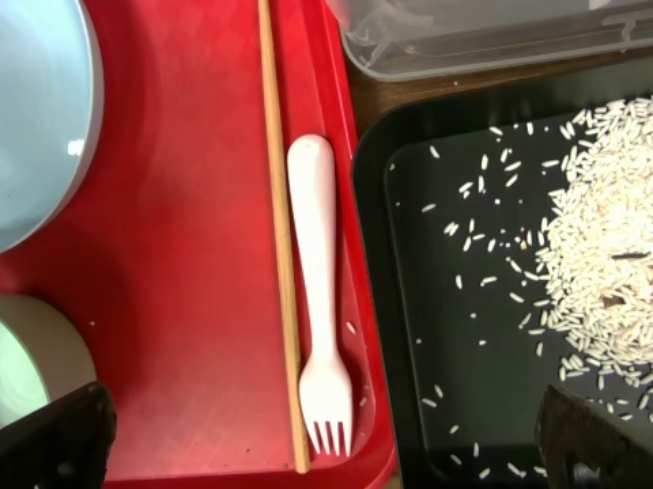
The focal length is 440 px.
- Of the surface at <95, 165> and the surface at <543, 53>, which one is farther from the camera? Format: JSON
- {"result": "surface at <95, 165>"}
